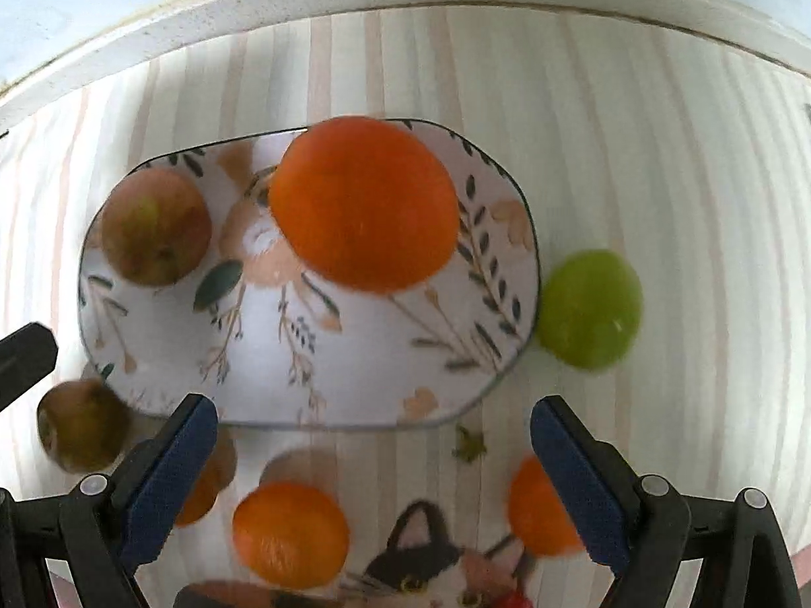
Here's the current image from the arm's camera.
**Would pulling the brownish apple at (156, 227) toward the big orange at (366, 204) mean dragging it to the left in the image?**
No.

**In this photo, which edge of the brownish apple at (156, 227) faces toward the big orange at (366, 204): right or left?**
Right.

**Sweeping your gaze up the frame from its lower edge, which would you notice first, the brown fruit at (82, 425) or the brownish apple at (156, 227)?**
The brown fruit.

